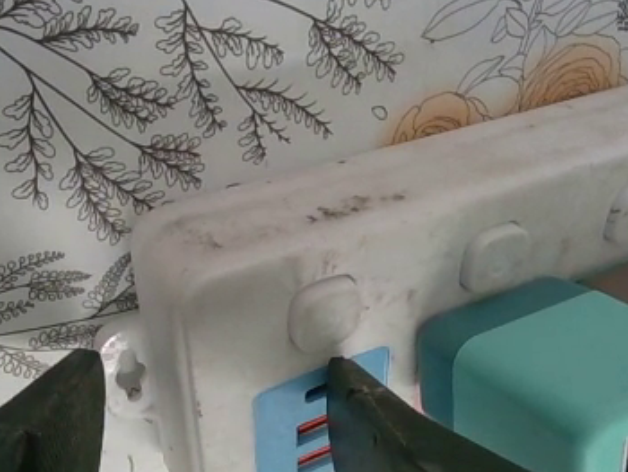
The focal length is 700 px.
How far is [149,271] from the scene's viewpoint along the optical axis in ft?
0.434

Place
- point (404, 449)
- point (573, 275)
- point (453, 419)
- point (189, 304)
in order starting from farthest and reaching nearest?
1. point (573, 275)
2. point (453, 419)
3. point (189, 304)
4. point (404, 449)

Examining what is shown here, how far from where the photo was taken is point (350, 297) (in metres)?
0.136

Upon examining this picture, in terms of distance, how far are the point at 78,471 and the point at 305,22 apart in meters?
0.098

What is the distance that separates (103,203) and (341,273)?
50 millimetres

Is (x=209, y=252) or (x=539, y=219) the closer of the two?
(x=209, y=252)

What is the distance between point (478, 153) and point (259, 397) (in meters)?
0.071

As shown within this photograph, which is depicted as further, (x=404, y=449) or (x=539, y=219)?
(x=539, y=219)

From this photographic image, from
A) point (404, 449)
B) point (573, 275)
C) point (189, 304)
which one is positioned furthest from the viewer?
point (573, 275)

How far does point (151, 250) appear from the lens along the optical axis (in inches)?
5.22

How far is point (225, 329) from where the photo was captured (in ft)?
0.413

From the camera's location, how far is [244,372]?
13.3 centimetres

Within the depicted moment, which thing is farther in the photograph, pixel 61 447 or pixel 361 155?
pixel 361 155

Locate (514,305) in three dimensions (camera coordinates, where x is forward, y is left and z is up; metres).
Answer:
(0.152, -0.041, -0.015)

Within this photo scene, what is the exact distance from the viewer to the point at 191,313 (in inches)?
4.75

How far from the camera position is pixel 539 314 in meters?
0.148

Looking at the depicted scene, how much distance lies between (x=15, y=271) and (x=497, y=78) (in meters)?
0.121

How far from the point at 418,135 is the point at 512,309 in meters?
0.049

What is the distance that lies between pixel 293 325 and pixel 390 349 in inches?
1.05

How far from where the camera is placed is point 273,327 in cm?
13.1

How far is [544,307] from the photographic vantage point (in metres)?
0.150

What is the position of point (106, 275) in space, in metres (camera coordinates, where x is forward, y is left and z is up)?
(0.146, 0.044, -0.008)

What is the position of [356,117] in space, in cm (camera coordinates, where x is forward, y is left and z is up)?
(16.3, -0.9, 2.6)
